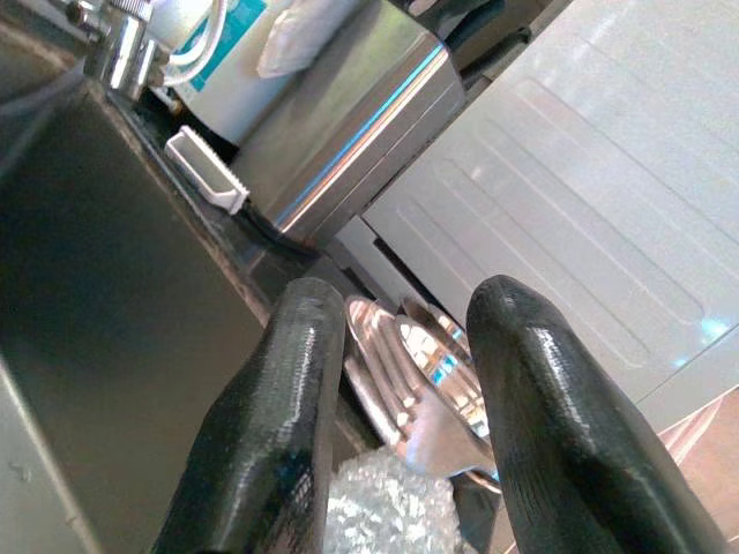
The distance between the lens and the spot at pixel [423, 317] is 52.3 cm.
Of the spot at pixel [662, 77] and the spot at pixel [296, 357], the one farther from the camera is the spot at pixel [662, 77].
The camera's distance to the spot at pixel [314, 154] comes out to 41.0 cm.
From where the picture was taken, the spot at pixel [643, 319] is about 58.1 cm away.
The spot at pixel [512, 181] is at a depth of 64.1 cm.
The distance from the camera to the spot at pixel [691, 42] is 59.0 cm.
